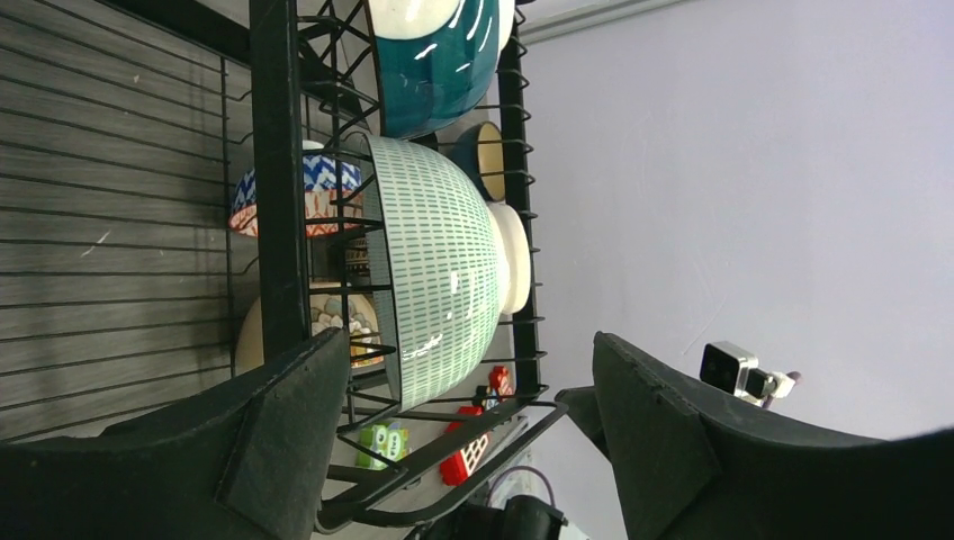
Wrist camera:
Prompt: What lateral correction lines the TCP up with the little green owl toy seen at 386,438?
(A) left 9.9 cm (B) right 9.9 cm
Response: A

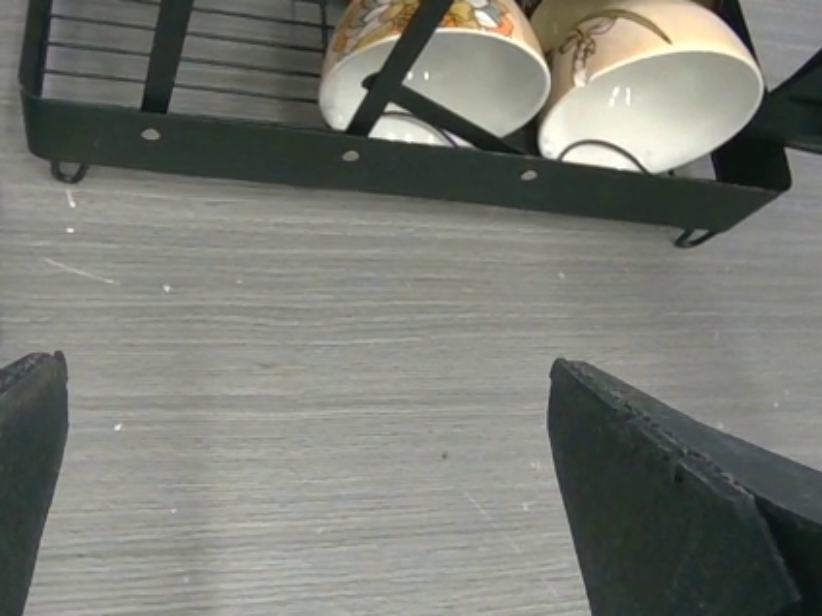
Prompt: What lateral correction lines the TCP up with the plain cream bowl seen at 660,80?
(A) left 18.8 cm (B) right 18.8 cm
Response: B

